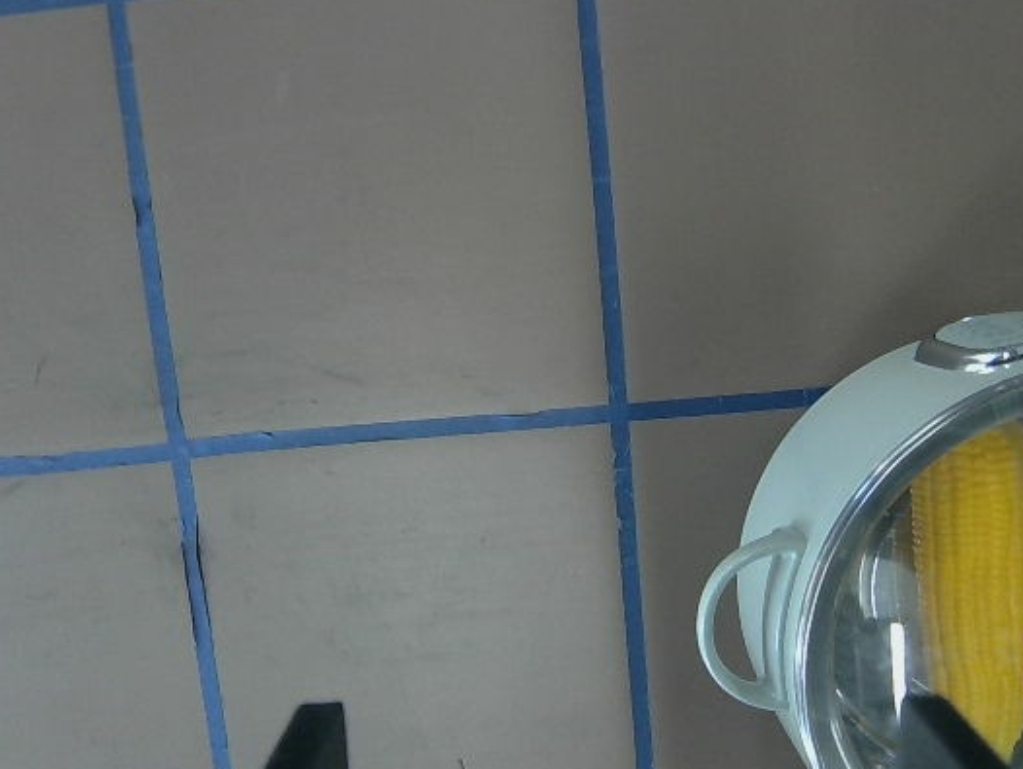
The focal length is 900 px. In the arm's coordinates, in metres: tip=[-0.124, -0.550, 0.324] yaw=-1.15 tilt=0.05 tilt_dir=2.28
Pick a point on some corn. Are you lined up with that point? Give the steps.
Corn: at (973, 499)
Where the gripper would land: (596, 431)
Error right in the image ≈ 0.159 m
Error up in the image ≈ -0.014 m
Image right, in the arm's axes = (cos(yaw), sin(yaw)) = (cos(-1.15), sin(-1.15)) = (0.408, -0.913)
Image up, in the arm's axes = (-sin(yaw), cos(yaw)) = (0.913, 0.408)
Move = error right · image right + error up · image up = 0.159 · (0.408, -0.913) + (-0.014) · (0.913, 0.408) = (0.052, -0.151) m
New position = tip + move = (-0.124, -0.550) + (0.052, -0.151) = (-0.072, -0.701) m
Distance to move = √(0.052² + (-0.151)²) = 0.160 m
Lined up (within 0.02 m)? 0.160 ≥ 0.02, so no
